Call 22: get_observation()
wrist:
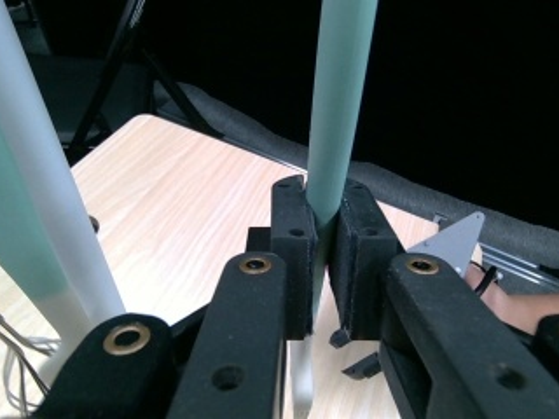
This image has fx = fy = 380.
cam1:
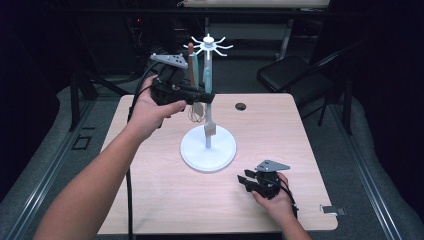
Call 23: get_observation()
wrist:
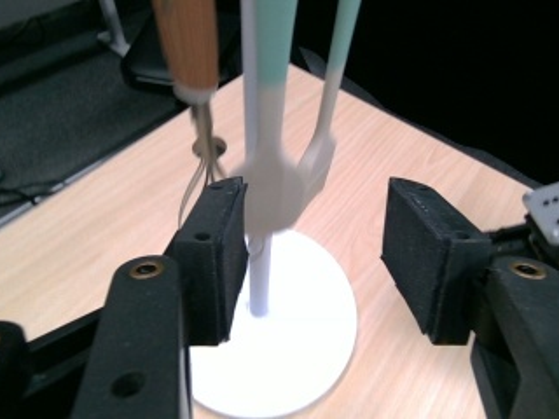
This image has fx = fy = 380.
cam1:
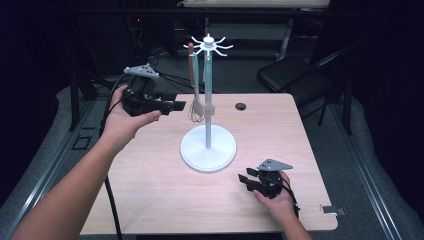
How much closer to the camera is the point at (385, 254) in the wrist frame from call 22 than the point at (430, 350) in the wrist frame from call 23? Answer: 0.314 meters
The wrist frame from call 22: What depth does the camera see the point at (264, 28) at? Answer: 1.184 meters
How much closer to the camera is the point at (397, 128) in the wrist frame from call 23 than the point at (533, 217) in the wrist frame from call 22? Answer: 0.596 meters
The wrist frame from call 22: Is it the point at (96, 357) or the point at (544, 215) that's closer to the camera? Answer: the point at (96, 357)
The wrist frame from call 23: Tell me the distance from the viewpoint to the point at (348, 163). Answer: 0.551 meters
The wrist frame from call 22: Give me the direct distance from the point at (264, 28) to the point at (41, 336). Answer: 1.067 meters
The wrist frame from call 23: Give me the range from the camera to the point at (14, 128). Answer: 1.426 meters
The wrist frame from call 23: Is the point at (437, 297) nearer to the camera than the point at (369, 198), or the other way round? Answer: the point at (437, 297)
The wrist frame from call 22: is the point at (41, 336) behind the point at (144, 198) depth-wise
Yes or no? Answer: no
